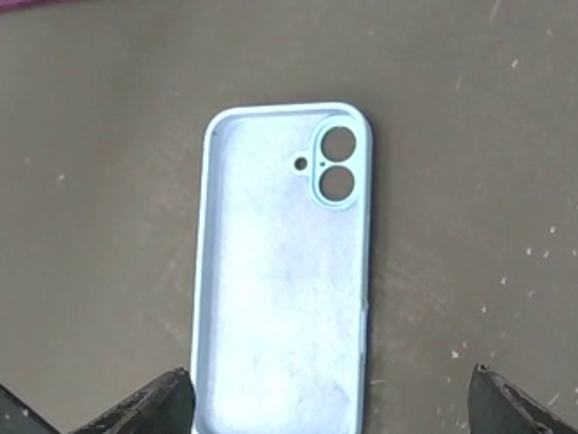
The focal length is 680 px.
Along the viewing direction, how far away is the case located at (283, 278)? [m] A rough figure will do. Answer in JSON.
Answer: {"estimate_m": 0.30}
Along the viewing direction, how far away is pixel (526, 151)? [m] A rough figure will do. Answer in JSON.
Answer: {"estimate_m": 0.28}
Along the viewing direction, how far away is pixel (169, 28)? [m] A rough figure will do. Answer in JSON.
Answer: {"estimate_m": 0.34}
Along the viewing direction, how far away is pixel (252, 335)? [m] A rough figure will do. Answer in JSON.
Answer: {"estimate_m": 0.30}
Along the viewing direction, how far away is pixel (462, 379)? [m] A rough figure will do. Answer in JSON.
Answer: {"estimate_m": 0.27}
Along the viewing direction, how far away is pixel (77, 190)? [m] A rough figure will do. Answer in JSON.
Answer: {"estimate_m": 0.34}
